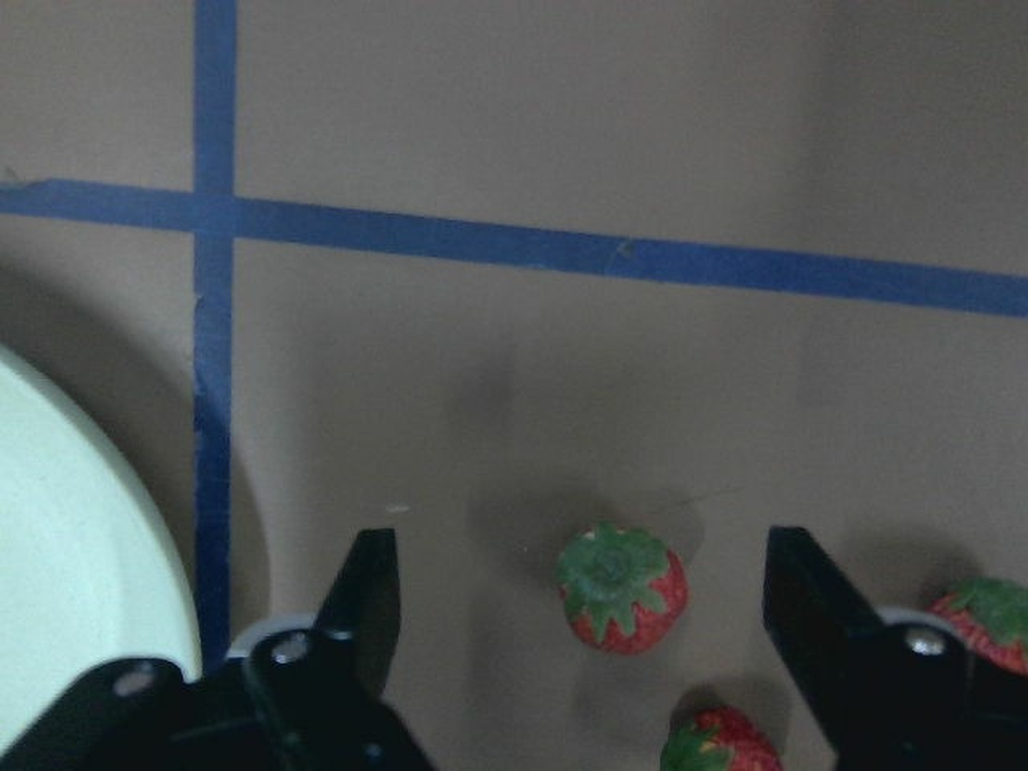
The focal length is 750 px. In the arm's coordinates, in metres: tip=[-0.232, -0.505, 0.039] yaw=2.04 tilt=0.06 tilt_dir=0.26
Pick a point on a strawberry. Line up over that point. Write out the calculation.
Strawberry: at (622, 579)
Spot straight below the gripper: (575, 491)
Gap right in the picture: about 0.011 m
Gap up in the picture: about -0.012 m
Picture right, in the arm's axes = (cos(yaw), sin(yaw)) = (cos(2.04), sin(2.04)) = (-0.452, 0.892)
Picture up, in the arm's axes = (-sin(yaw), cos(yaw)) = (-0.892, -0.452)
Move = gap right * picture right + gap up * picture up = 0.011 * (-0.452, 0.892) + (-0.012) * (-0.892, -0.452) = (0.006, 0.015) m
New position = tip + move = (-0.232, -0.505) + (0.006, 0.015) = (-0.226, -0.490) m
Length of the move = sqrt(0.006^2 + 0.015^2) = 0.016 m
Lined up before the move (within 0.02 m)? 0.016 < 0.02, so yes
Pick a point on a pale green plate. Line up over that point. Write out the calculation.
Pale green plate: at (93, 590)
Spot straight below the gripper: (575, 491)
Gap right in the picture: about -0.128 m
Gap up in the picture: about -0.024 m
Picture right, in the arm's axes = (cos(yaw), sin(yaw)) = (cos(2.04), sin(2.04)) = (-0.452, 0.892)
Picture up, in the arm's axes = (-sin(yaw), cos(yaw)) = (-0.892, -0.452)
Move = gap right * picture right + gap up * picture up = -0.128 * (-0.452, 0.892) + (-0.024) * (-0.892, -0.452) = (0.079, -0.103) m
New position = tip + move = (-0.232, -0.505) + (0.079, -0.103) = (-0.153, -0.608) m
Length of the move = sqrt(0.079^2 + (-0.103)^2) = 0.130 m
Lined up before the move (within 0.02 m)? 0.130 >= 0.02, so no
